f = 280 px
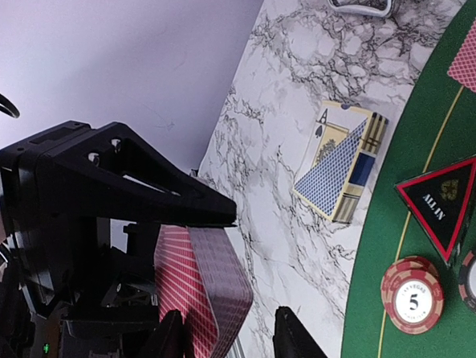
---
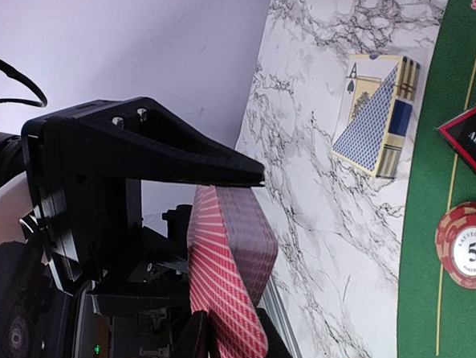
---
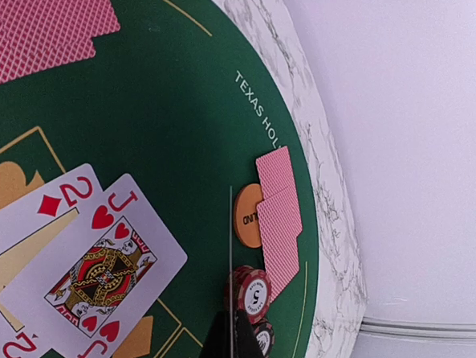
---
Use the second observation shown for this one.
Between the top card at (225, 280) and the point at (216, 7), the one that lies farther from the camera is the point at (216, 7).
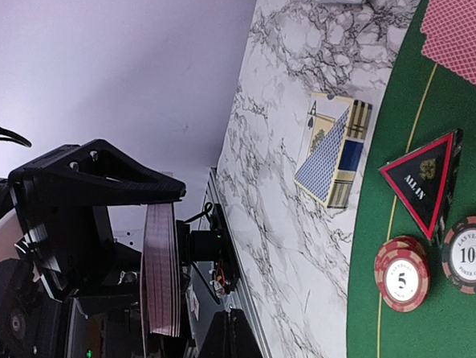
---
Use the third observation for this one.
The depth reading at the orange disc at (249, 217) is 20.3 centimetres.
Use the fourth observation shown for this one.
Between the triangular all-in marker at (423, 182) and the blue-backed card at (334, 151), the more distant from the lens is the blue-backed card.
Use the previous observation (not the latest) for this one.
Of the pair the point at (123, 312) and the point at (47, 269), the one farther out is the point at (123, 312).
